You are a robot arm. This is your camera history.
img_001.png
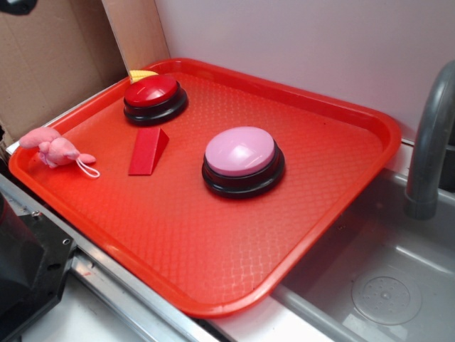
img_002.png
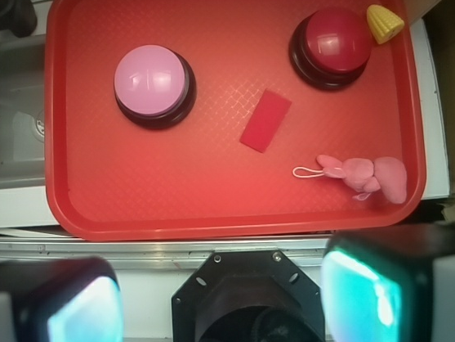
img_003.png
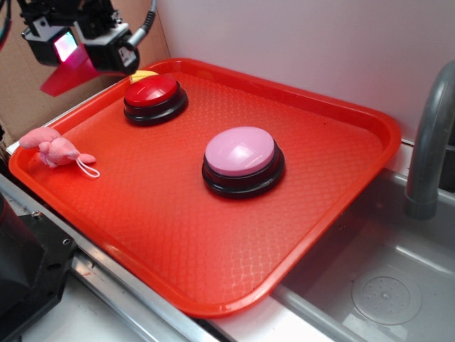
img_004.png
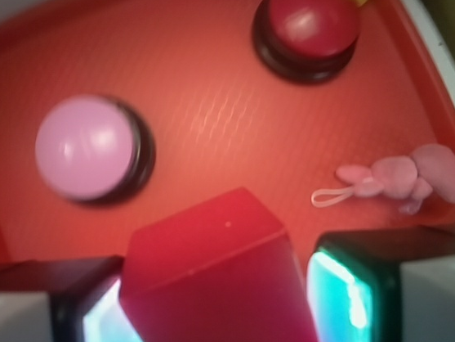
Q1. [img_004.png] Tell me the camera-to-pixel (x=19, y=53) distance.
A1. Approximately 22.2 centimeters.

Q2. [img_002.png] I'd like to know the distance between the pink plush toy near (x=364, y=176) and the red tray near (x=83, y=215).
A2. Approximately 29.9 centimeters.

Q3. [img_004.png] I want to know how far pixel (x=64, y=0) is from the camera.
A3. Approximately 22.2 centimeters.

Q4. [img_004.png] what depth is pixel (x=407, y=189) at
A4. Approximately 19.3 centimeters.

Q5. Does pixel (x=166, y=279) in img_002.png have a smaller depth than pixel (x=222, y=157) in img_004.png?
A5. No.

